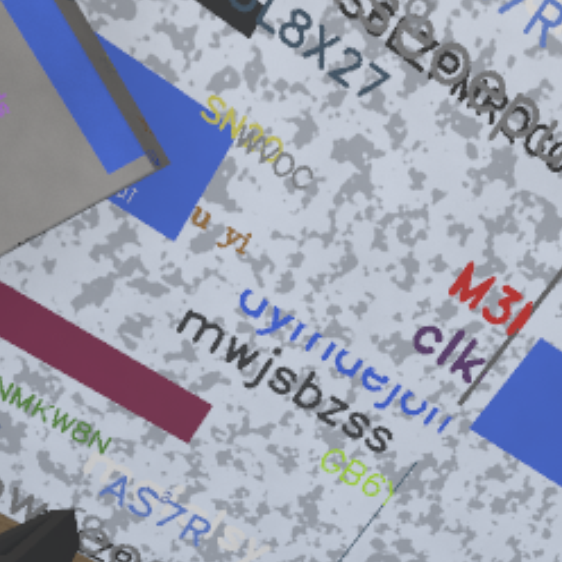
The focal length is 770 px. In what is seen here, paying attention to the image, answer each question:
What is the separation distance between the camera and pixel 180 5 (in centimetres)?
35.4

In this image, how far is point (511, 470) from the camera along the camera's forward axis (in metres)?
0.389

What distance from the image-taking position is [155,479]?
0.410m

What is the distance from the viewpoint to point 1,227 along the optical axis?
1.159 ft

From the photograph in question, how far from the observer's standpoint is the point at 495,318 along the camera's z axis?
37.1cm

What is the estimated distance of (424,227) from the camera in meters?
0.364
